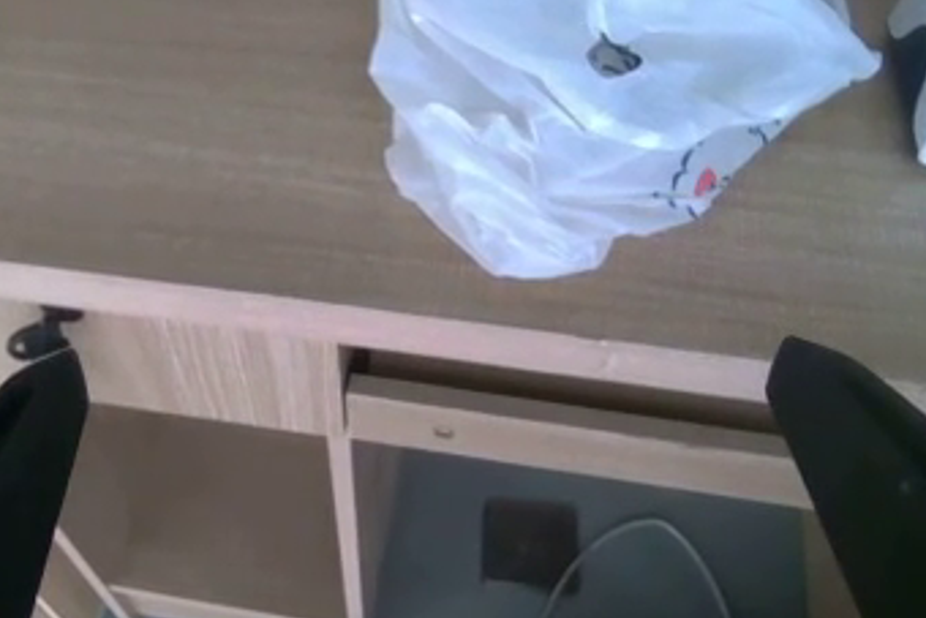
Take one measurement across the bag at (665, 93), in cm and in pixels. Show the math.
Real span ~ 18.1 cm
Edges: (379, 93), (834, 93)
Span in pixels = 834 - 379 = 455 px
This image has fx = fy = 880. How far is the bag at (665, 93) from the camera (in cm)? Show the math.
Distance from the camera = focal length * real span / span in pixels = 880 * 18.1 / 455 = 35.0 cm
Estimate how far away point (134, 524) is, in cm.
97.3
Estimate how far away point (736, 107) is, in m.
0.330
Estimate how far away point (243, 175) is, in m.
0.431
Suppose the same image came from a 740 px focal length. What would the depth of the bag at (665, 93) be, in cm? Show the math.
Distance from the camera = focal length * real span / span in pixels = 740 * 18.1 / 455 = 29.4 cm
